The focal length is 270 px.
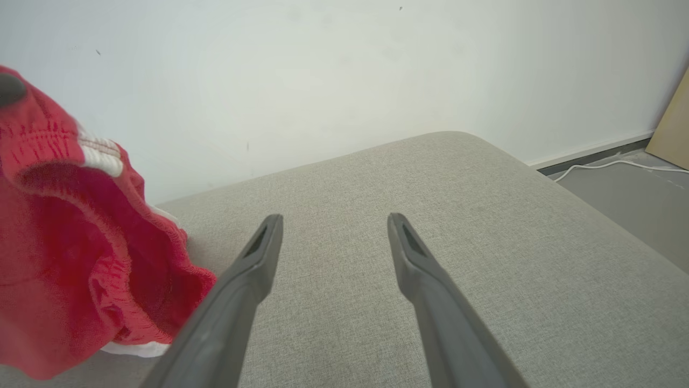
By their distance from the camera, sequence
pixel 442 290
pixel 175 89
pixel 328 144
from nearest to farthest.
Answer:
pixel 442 290 < pixel 175 89 < pixel 328 144

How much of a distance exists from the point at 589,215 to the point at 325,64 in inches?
19.26

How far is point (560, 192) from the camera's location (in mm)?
331

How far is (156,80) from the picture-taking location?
48.4 centimetres

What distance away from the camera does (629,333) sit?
0.193 metres

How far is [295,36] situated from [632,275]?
1.900 ft

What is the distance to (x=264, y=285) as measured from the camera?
0.280 feet

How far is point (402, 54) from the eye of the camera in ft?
1.809

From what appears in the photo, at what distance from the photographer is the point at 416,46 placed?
547 mm

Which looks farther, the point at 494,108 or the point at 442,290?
the point at 494,108

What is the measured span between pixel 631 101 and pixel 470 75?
60.4 cm

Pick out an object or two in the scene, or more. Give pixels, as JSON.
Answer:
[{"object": "garment", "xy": [70, 253]}]

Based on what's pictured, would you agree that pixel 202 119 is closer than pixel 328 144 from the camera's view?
Yes

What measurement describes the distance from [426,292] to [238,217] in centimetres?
33.3

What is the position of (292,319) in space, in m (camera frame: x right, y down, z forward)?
(-0.045, 0.112, 0.233)

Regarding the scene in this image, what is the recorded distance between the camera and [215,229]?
1.141 feet

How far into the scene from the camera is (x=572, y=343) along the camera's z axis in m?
0.194

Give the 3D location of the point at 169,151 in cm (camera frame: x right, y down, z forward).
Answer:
(-37.4, -9.0, 56.3)
